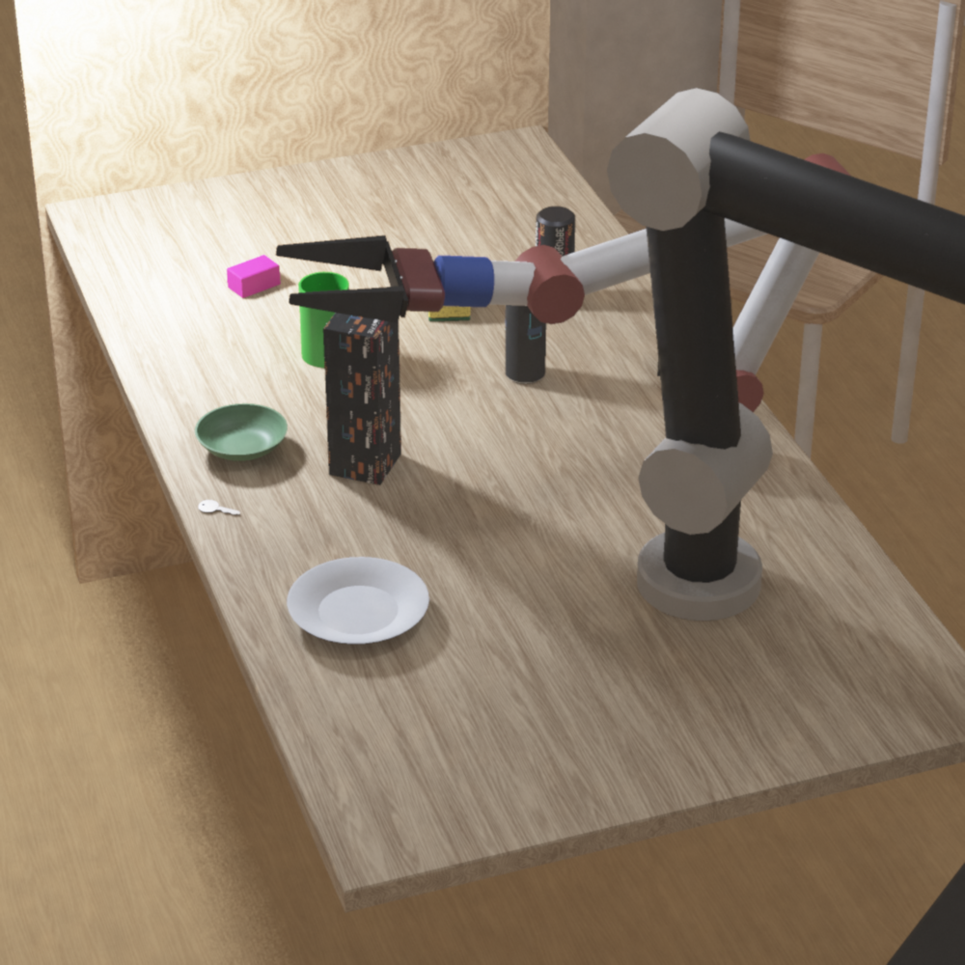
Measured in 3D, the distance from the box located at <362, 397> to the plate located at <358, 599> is 0.27m.
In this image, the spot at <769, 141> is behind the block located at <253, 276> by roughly 1.88m.
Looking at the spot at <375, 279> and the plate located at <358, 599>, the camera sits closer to the plate located at <358, 599>.
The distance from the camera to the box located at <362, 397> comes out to 3.09m.
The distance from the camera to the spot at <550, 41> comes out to 4.41m.
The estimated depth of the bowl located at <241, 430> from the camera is 3.25m.
